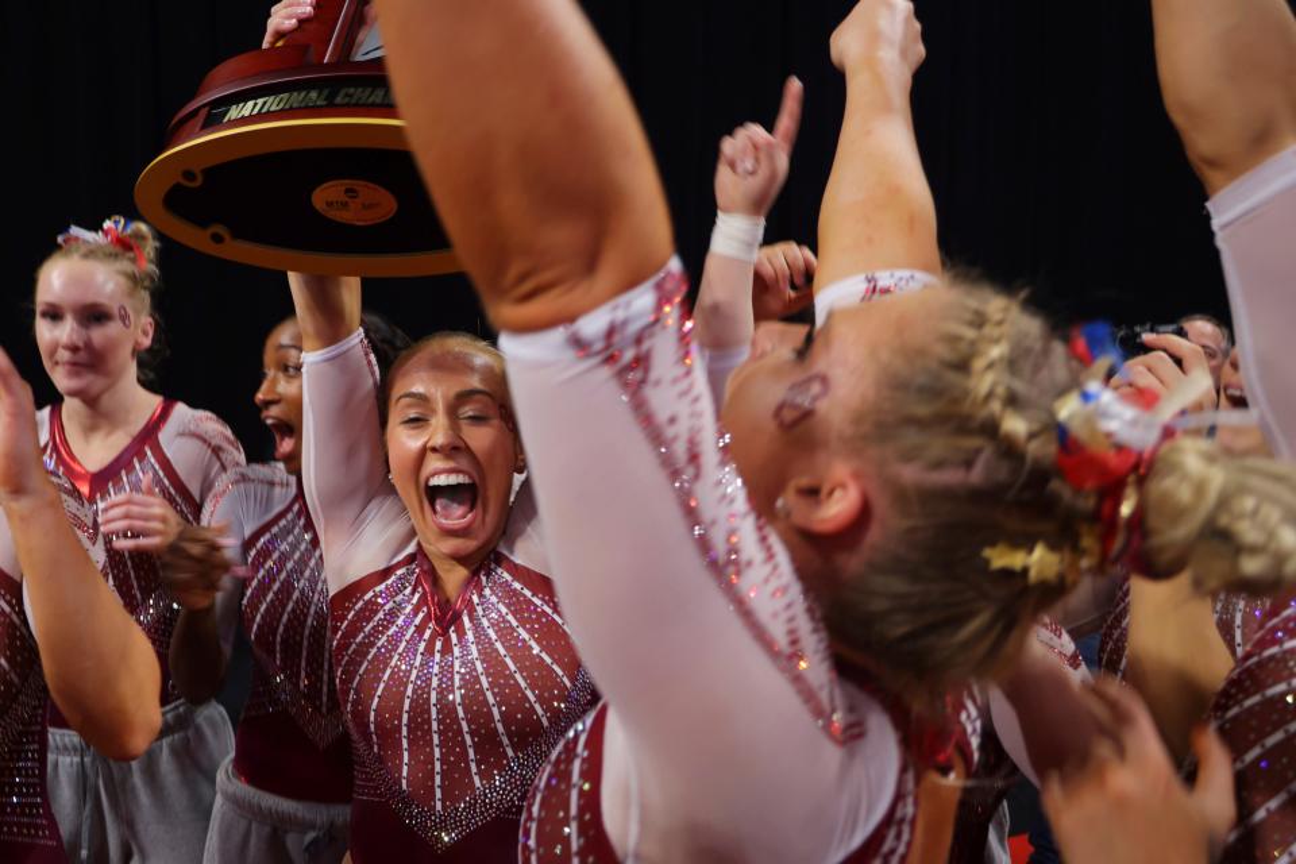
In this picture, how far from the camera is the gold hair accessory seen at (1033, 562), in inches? roughly 37.1in
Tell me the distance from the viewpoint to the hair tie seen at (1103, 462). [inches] roughly 36.6in
